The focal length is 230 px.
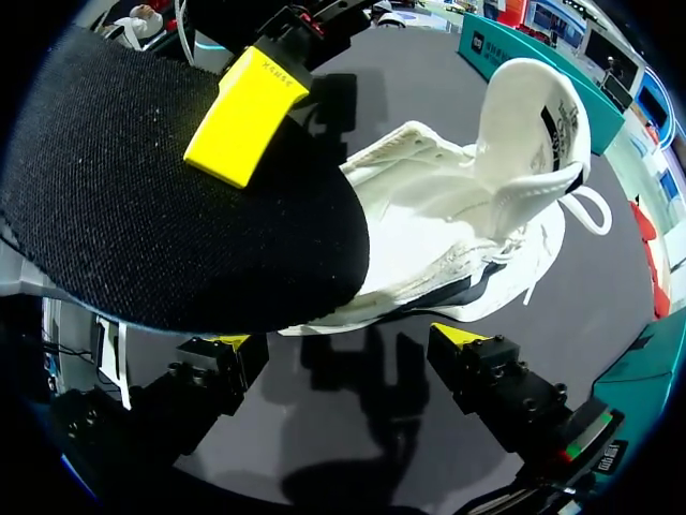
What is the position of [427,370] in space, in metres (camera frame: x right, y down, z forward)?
(0.066, 0.100, 0.156)

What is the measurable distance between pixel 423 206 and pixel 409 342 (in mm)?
107

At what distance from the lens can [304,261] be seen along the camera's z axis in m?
0.075

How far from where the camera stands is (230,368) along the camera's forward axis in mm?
68

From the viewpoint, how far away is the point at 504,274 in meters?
0.128

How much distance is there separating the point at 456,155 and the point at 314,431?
0.223 metres

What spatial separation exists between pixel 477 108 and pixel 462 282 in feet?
1.090

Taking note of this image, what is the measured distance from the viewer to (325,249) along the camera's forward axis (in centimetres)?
8.3

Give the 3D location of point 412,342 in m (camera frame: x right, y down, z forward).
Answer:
(0.054, 0.077, 0.167)

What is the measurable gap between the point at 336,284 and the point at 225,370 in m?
0.054

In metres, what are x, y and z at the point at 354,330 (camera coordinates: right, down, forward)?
(0.007, 0.067, 0.175)

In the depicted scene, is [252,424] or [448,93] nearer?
[252,424]

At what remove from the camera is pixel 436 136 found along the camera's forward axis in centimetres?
9.1

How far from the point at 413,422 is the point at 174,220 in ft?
0.664

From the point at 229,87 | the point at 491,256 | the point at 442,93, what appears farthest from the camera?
the point at 442,93

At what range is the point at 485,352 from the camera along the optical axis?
0.214 feet

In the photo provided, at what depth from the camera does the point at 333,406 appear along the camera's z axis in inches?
5.98

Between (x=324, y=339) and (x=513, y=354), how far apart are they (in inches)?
5.64

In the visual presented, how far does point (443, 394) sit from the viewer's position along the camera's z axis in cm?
14.6

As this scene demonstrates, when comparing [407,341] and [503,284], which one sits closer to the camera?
[503,284]

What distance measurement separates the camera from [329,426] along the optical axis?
5.69 inches

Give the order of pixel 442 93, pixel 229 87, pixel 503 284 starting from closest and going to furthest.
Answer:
pixel 229 87, pixel 503 284, pixel 442 93

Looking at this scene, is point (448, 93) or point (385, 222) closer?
point (385, 222)
